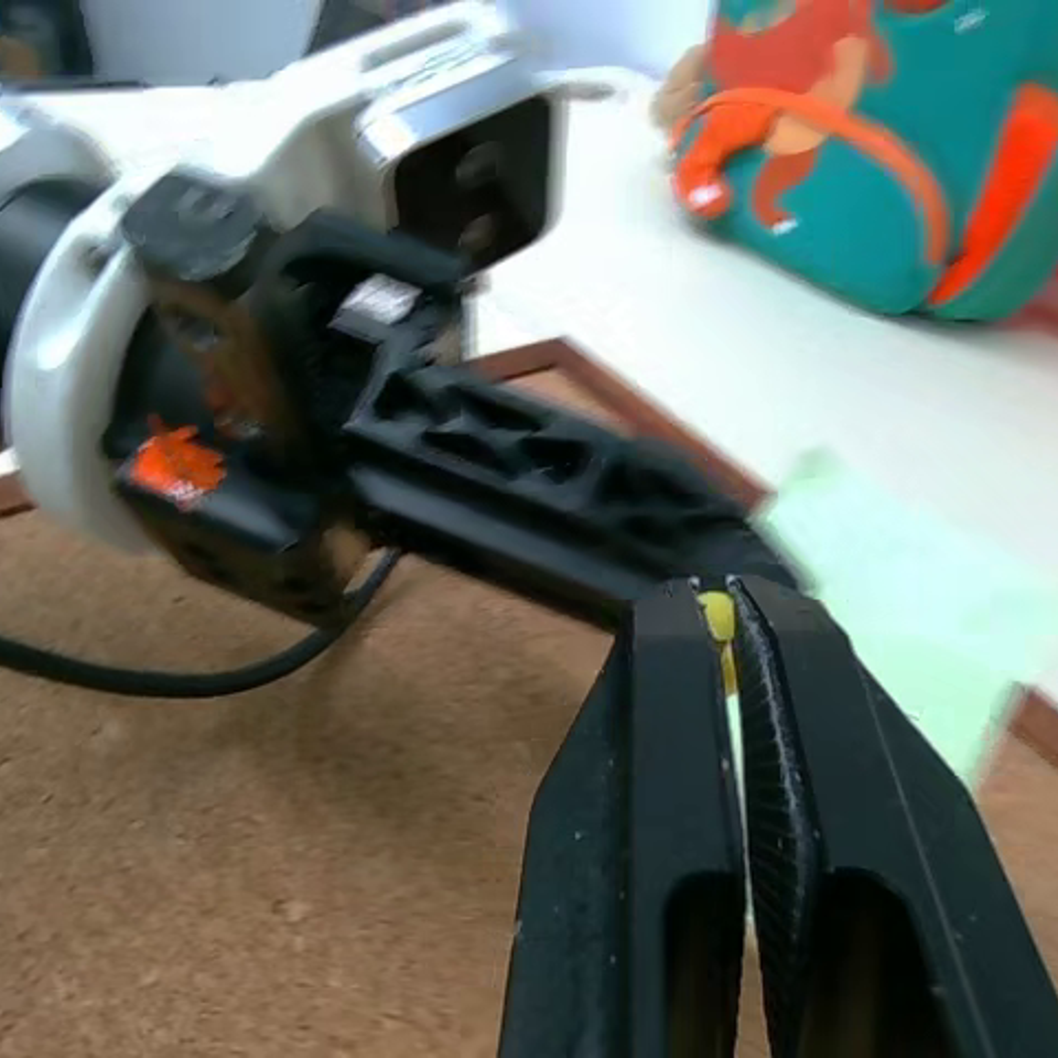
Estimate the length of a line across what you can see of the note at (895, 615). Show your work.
Real size ≈ 5.0 cm
Edges: (769, 541), (1019, 687)
Size in the image = √((1019 − 769)² + (687 − 541)²) = 290 px
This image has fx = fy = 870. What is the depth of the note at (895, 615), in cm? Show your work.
Distance from the camera = focal length × real size / size in the image = 870 × 5.0 / 290 = 15.0 cm
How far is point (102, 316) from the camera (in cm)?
12.2
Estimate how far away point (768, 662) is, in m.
0.079
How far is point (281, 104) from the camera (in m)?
0.148
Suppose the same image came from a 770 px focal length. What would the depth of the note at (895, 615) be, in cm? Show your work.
Distance from the camera = focal length × real size / size in the image = 770 × 5.0 / 290 = 13.3 cm
